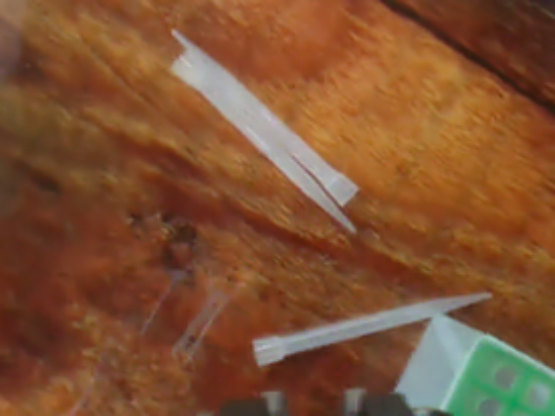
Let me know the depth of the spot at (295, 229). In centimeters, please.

About 56.4 cm.

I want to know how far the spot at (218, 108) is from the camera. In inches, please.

22.2 in.

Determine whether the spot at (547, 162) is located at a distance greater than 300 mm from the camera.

yes

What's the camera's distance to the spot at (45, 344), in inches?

It's roughly 22.1 in from the lens.

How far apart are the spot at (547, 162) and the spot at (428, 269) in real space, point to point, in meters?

~0.101 m

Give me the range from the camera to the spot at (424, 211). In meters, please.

Around 0.565 m.

